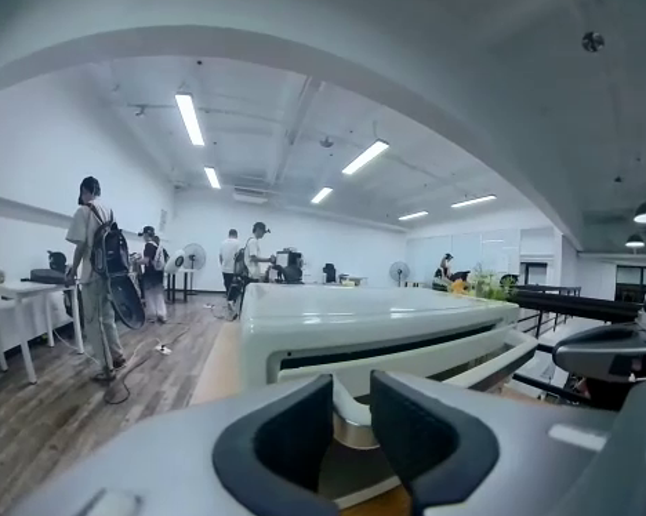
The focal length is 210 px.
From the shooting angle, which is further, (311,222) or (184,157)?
(311,222)

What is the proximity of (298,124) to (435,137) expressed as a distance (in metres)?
2.526

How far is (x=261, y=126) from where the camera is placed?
3.557 m

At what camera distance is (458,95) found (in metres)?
1.147

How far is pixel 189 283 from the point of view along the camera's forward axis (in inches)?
216.39

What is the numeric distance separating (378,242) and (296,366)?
6.347m

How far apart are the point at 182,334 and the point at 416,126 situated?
5.072 m

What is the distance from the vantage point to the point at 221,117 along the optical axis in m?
3.220

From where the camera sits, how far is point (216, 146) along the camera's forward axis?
13.708ft

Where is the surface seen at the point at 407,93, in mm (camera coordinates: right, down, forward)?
(486, -1041, 1046)

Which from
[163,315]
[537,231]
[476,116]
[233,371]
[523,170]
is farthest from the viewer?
[537,231]

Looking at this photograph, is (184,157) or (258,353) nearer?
(258,353)

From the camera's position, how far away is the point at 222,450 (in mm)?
43

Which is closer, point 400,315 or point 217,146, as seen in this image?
point 400,315

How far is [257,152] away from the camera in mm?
4520

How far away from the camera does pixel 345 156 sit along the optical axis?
185.30 inches

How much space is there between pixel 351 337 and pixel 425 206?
666.2 cm

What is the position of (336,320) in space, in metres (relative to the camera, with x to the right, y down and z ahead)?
(0.010, 0.049, 0.158)

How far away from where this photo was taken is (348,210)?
6137 mm

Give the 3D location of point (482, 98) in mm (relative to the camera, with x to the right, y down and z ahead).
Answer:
(1290, -1416, 1233)

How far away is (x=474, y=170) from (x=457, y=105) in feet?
12.419

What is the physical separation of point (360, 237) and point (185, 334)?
5.037m

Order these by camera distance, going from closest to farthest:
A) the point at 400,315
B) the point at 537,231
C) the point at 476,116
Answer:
the point at 400,315 → the point at 476,116 → the point at 537,231
